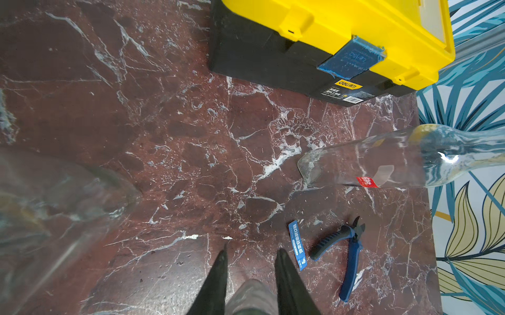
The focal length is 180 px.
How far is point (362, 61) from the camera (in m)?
0.232
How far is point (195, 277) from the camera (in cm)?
24.4
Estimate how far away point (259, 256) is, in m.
0.287
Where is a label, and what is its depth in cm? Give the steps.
Pixel: (297, 244)
Edges: (291, 222), (303, 268)
Size in pixels = √((303 − 291)² + (268 − 222)²) = 48 px
Real size ≈ 8.0 cm
Depth = focal length × real size ÷ size in pixels = 180 × 8.0 ÷ 48 = 30.0 cm
